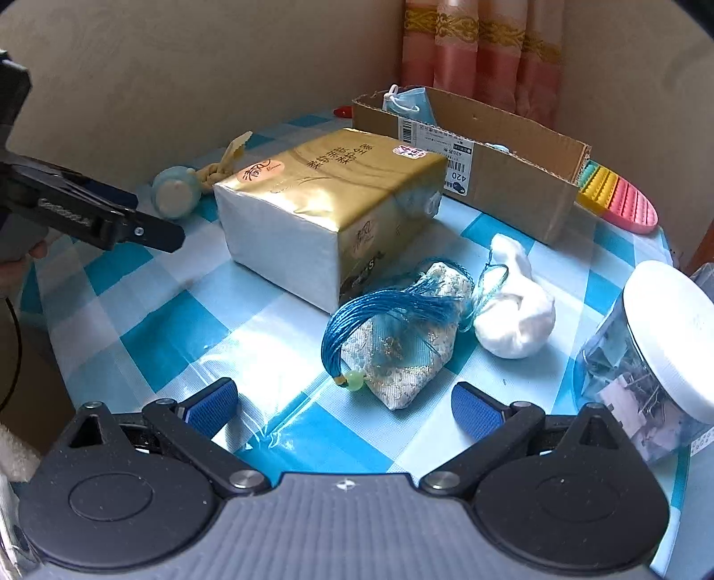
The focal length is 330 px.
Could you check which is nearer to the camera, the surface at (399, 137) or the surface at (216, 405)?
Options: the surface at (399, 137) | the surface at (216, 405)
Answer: the surface at (216, 405)
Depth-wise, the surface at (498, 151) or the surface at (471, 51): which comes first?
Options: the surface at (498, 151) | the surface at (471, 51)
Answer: the surface at (498, 151)
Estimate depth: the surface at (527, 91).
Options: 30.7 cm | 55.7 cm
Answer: 55.7 cm
